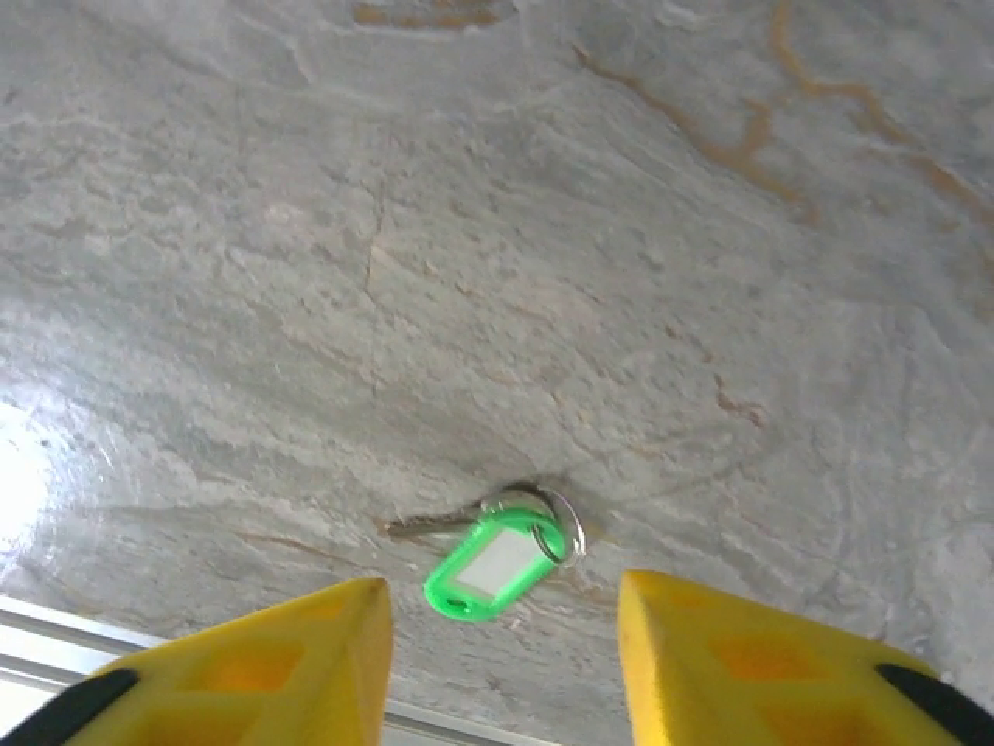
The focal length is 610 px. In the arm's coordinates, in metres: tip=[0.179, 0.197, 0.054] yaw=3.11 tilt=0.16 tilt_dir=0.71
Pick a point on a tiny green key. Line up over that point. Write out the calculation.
Tiny green key: pixel (499, 563)
Going straight down, the gripper lands at: (527, 429)
Error right in the picture ~ -0.007 m
Error up in the picture ~ -0.042 m
Picture right, in the arm's axes = (cos(yaw), sin(yaw)) = (cos(3.11), sin(3.11)) = (-1.000, 0.032)
Picture up, in the arm's axes = (-sin(yaw), cos(yaw)) = (-0.032, -1.000)
Move = error right * picture right + error up * picture up = -0.007 * (-1.000, 0.032) + (-0.042) * (-0.032, -1.000) = (0.008, 0.042) m
Target = tip + move = (0.179, 0.197) + (0.008, 0.042) = (0.187, 0.239) m
Length of the move = sqrt(0.008**2 + 0.042**2) = 0.043 m
Lined up to begin with (within 0.02 m)? 0.043 >= 0.02, so no
